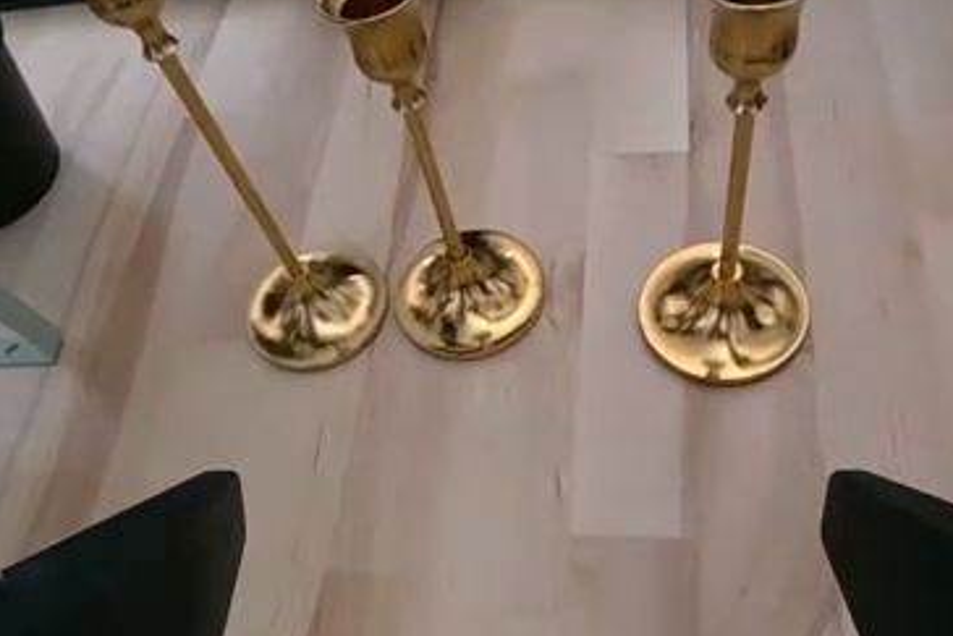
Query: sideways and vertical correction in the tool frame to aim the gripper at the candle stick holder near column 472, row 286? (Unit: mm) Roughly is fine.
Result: 8 mm to the left and 36 mm down
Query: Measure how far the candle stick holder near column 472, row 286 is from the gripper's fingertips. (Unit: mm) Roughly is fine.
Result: approximately 261 mm
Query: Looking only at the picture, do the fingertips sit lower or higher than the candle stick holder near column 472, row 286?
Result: lower
